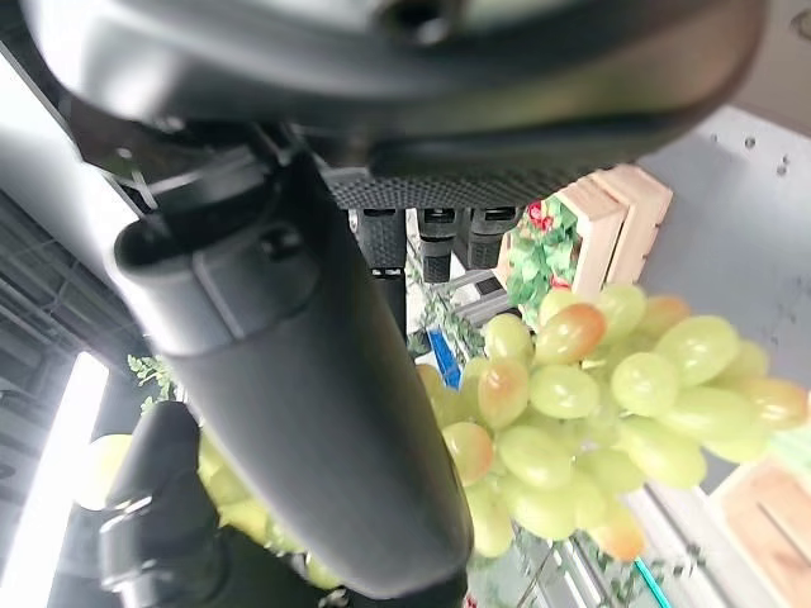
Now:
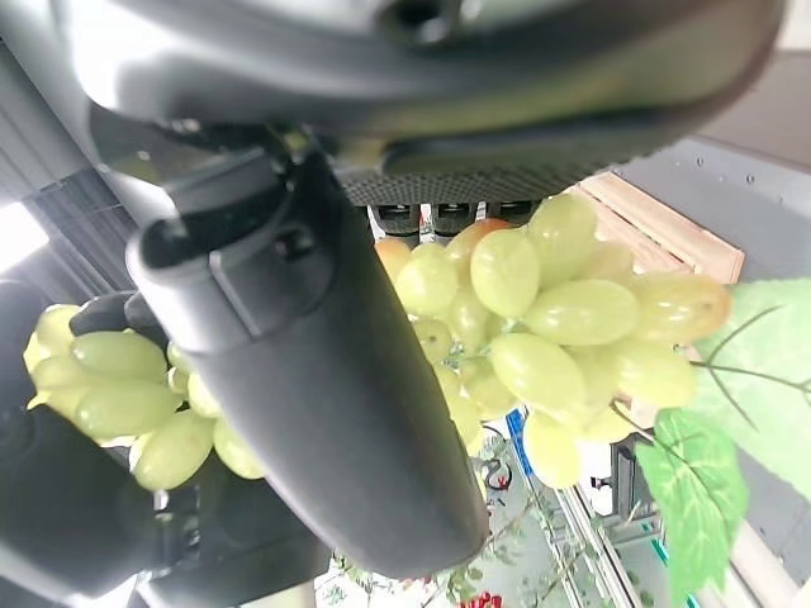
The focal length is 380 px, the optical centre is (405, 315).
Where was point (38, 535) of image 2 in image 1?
out of view
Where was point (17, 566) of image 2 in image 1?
out of view
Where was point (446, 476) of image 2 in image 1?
on the gripper
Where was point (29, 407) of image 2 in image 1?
out of view
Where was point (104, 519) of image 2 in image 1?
out of view
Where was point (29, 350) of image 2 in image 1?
out of view
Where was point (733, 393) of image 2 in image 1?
out of view
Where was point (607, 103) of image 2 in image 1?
on the gripper
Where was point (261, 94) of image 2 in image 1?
on the gripper
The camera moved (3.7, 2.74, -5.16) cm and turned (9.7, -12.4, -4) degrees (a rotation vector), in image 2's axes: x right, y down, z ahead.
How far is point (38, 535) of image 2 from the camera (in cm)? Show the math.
Match in image 1: out of view, so can't triangulate
Depth by eye ~ 11.7 cm
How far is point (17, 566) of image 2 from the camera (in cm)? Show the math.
Match in image 1: out of view, so can't triangulate
Depth by eye ~ 11.8 cm
